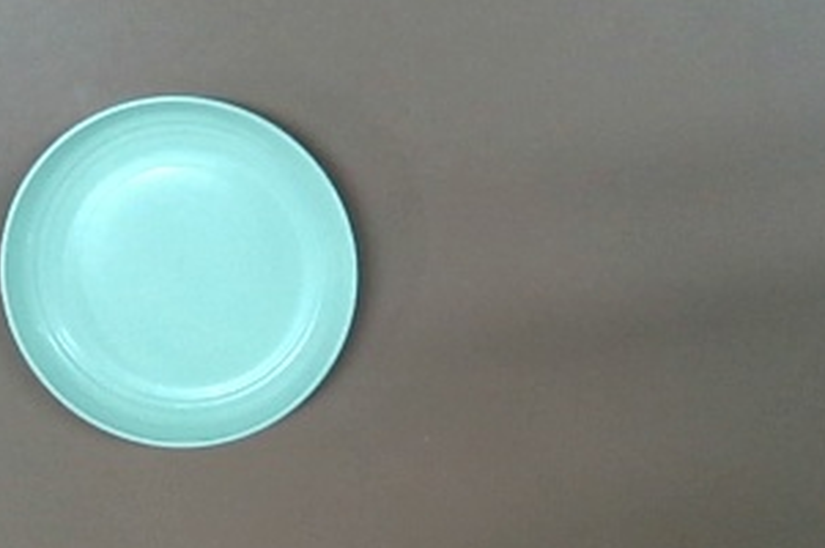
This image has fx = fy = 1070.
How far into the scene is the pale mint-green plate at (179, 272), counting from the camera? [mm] 608 mm
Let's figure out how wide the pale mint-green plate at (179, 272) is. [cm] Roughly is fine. 20 cm
